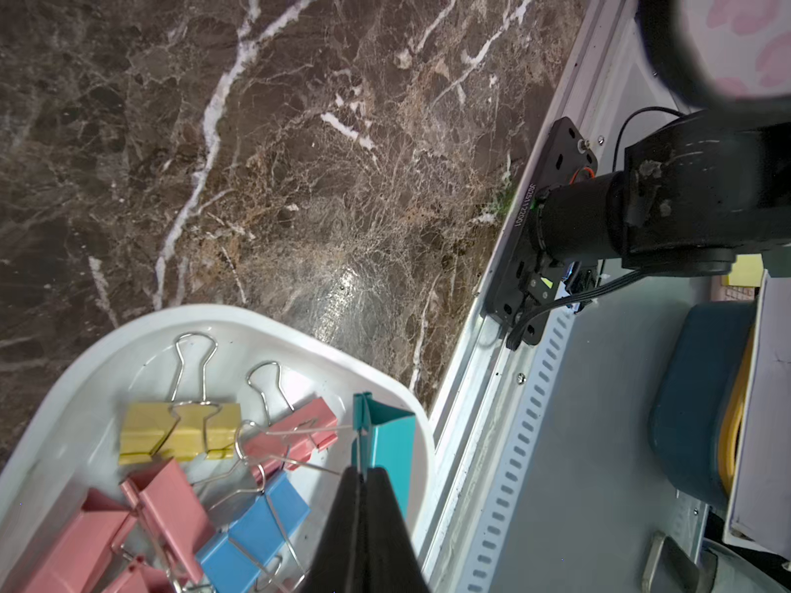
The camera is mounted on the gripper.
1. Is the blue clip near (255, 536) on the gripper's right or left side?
Left, no doubt.
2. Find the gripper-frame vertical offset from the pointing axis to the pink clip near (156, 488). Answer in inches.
It's 1.9in down.
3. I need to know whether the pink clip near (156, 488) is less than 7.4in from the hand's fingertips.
Yes
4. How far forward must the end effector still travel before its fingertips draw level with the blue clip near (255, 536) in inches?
1.3in more.
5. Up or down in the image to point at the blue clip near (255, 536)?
It's down.
